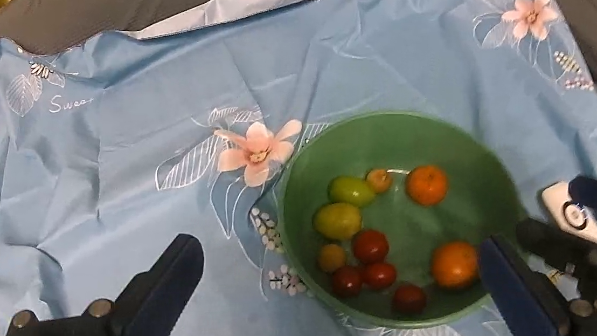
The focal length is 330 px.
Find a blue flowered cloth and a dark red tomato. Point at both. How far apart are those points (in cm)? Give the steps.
Blue flowered cloth: at (117, 144), depth ≈ 38.1 cm
Dark red tomato: at (369, 244), depth ≈ 29.0 cm
Offset across the image ≈ 34.9 cm
Depth offset = 38.1 − 29.0 = 9.1 cm
Total distance = √(offset across the image² + depth offset²) = √(34.9² + 9.1²) = 36.1 cm
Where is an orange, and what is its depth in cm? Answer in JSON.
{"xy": [456, 259], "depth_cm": 26.4}
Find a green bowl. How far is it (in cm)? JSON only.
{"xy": [479, 205], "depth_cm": 31.4}
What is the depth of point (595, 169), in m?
0.350
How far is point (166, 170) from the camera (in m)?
0.329
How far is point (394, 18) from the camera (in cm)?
59.2
